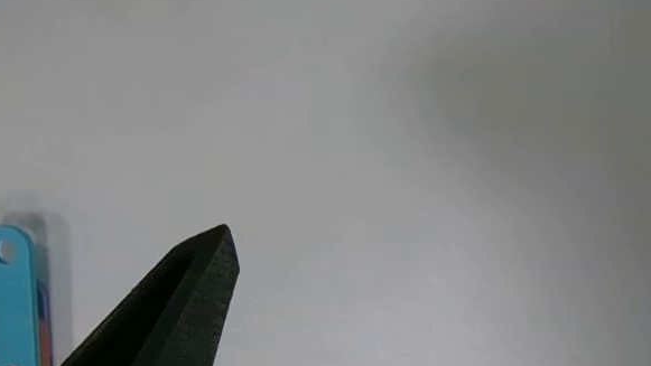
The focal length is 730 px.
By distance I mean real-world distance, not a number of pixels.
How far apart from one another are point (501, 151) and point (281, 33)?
91 millimetres

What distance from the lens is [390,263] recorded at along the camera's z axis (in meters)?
0.276

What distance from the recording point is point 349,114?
27.8 centimetres

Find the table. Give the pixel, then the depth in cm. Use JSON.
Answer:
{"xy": [515, 231], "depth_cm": 26.4}

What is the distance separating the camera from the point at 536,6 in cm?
26.0

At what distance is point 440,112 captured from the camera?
0.885 ft

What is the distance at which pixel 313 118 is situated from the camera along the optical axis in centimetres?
28.1

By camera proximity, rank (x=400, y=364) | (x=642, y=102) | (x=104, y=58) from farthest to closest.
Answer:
(x=104, y=58) → (x=400, y=364) → (x=642, y=102)

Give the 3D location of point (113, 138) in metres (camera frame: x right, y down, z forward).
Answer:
(-0.078, -0.016, 0.300)

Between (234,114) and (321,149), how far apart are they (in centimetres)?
3.5

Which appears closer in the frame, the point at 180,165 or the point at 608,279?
the point at 608,279

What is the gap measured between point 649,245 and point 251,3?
17.0cm

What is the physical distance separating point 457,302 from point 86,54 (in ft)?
0.548

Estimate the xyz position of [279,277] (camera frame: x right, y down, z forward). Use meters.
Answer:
(-0.017, 0.036, 0.286)

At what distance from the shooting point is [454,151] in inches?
10.58

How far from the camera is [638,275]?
0.830 ft

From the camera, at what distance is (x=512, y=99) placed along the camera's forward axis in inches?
10.36

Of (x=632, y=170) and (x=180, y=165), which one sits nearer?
(x=632, y=170)
